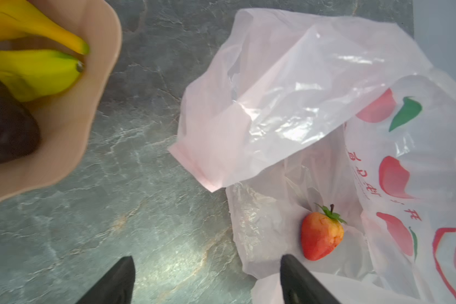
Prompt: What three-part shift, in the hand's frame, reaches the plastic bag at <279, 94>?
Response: right by 0.045 m / up by 0.073 m / forward by 0.050 m

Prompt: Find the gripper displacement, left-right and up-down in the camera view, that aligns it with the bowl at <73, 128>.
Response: left by 0.095 m / up by 0.047 m

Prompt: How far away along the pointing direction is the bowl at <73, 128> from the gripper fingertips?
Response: 0.074 m

